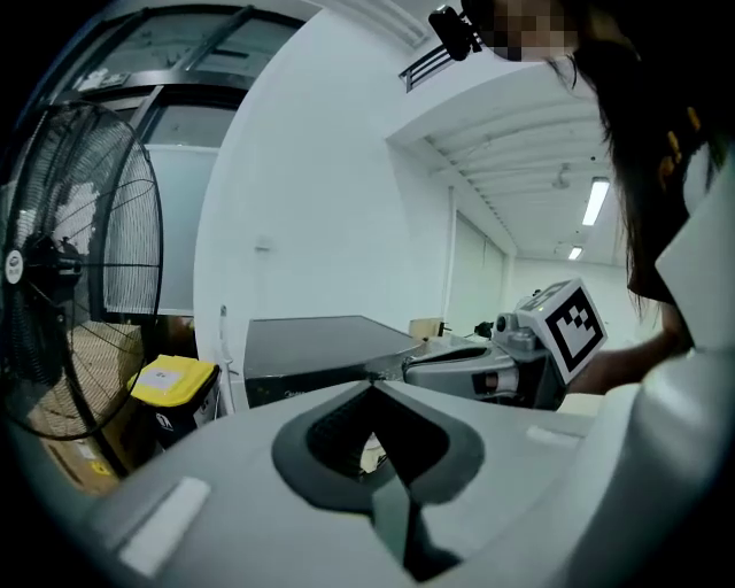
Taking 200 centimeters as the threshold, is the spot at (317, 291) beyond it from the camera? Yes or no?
No
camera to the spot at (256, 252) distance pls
86.7 centimeters from the camera.
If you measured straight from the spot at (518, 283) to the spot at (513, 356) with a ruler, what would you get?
Straight line: 556.3 centimeters.
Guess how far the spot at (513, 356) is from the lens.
It's about 12.2 centimeters away.
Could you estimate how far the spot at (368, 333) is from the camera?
Somewhere near 69.6 centimeters.
